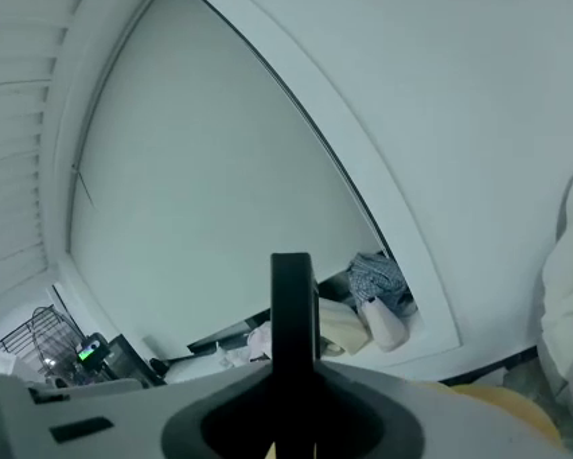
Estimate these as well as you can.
Which is farther from the spot the photo was taken from, the spot at [258, 323] or the spot at [145, 382]?
The spot at [145, 382]
Which is farther from the spot the photo was taken from, the spot at [311, 132] or the spot at [210, 265]?
The spot at [210, 265]
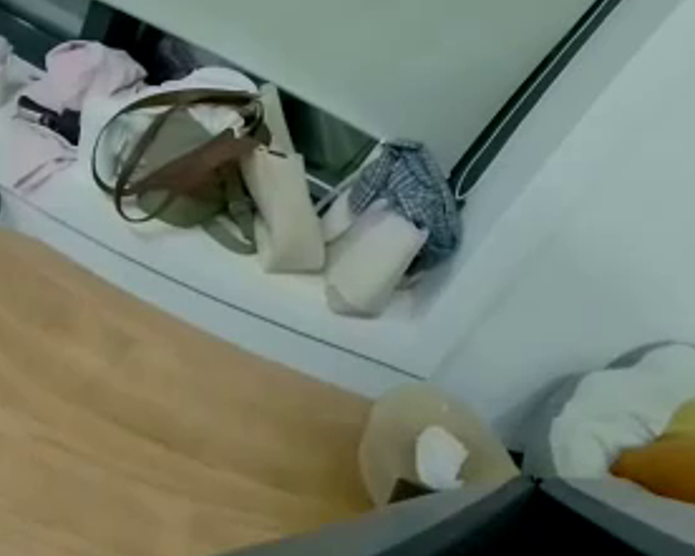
Which is farther from the spot the photo was taken from, the spot at [668, 220] or the spot at [361, 494]?
The spot at [668, 220]
Which is farther from the spot the photo was taken from, the spot at [255, 230] or the spot at [562, 96]?
The spot at [255, 230]
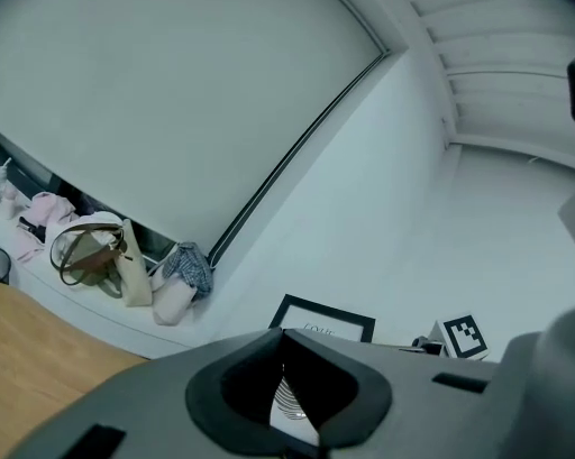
Which is farther from the spot the photo was taken from, the spot at [275, 260] or the spot at [402, 273]?
The spot at [402, 273]
Which is farther from the spot the photo was taken from, the spot at [145, 296] or the spot at [247, 327]?
The spot at [247, 327]
